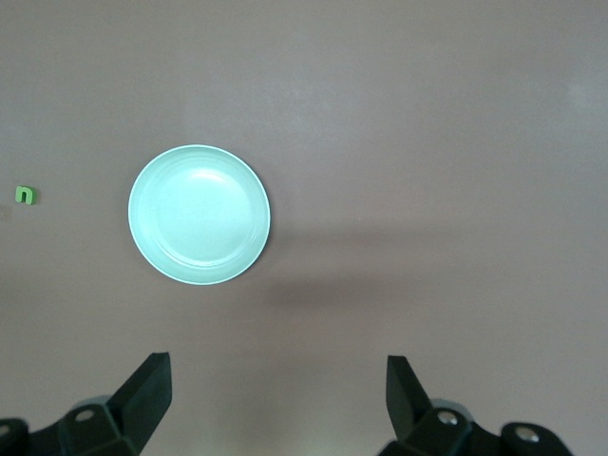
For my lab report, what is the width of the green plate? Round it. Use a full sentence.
Edge to edge, the green plate spans 0.20 metres.
